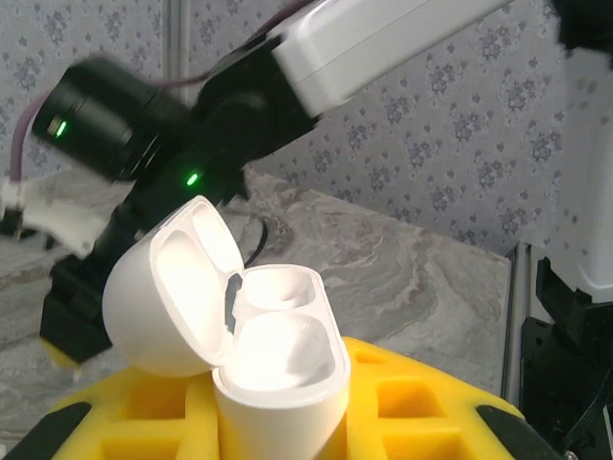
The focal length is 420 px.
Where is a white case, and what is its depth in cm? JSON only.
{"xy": [171, 323], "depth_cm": 5.4}
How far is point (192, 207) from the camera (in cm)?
9.0
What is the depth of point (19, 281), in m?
0.47
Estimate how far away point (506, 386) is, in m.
0.42
